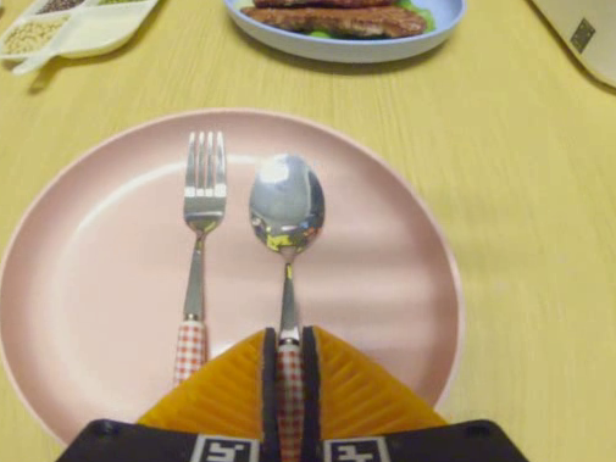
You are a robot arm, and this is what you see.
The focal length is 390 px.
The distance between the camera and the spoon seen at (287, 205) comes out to 18 cm.
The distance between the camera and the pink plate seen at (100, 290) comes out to 16 cm.
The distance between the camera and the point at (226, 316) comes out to 16 cm.
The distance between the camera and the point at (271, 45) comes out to 23 cm.
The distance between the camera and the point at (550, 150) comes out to 22 cm.
